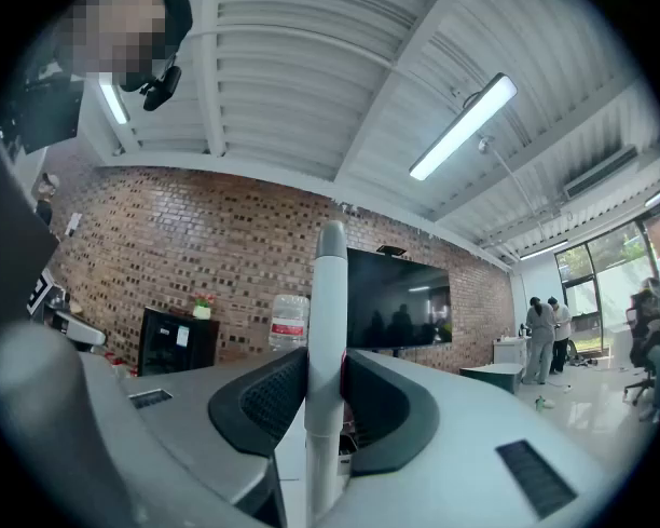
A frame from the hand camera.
(1) Compute the depth of the handle at 330,344 in camera coordinates.
Solution: 0.08 m
(2) Can you tell if pixel 396,248 is closer to the camera than pixel 403,239? Write 1 for yes and 0 for no.
Solution: 1
(3) What depth would a depth sensor at the camera report for pixel 186,233?
Solution: 1.22 m
(4) Estimate the distance between the camera and pixel 326,110.
Solution: 1.30 m
